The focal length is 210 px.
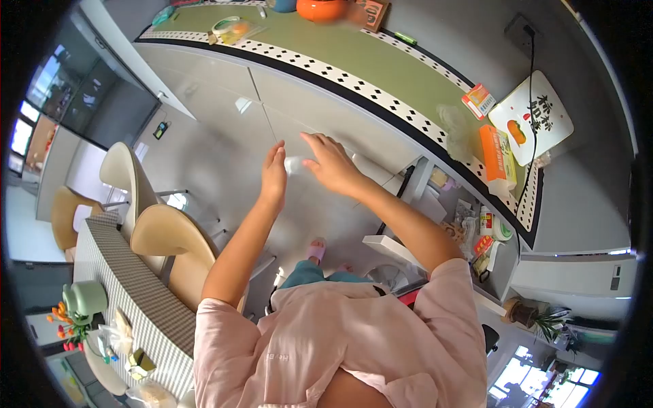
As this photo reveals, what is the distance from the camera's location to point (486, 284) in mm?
456

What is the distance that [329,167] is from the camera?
0.345 m

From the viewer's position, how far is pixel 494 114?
37.4 centimetres

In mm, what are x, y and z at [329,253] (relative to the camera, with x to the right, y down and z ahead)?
(33, 347, 1518)

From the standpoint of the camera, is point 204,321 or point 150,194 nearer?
point 204,321

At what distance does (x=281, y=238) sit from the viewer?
4.634 feet

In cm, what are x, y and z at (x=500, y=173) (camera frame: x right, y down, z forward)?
(39.1, -7.2, 33.9)

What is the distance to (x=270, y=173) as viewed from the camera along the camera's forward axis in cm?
34.0

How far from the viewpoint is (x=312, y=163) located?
377mm

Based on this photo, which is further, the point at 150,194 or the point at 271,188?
the point at 150,194

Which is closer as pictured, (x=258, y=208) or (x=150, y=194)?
(x=258, y=208)

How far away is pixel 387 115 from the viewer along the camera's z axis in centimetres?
38.1

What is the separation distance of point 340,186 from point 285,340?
24.9 centimetres

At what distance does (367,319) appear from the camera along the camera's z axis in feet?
0.881

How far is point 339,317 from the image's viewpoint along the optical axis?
301 millimetres

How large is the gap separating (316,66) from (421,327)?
52.2 cm

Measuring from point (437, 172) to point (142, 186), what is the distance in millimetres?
985

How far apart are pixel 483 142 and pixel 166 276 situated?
4.324ft

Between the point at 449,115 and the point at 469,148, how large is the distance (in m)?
0.082

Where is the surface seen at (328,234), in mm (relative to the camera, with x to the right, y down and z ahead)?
(23, 193, 1421)

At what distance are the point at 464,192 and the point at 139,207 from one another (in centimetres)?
107.6
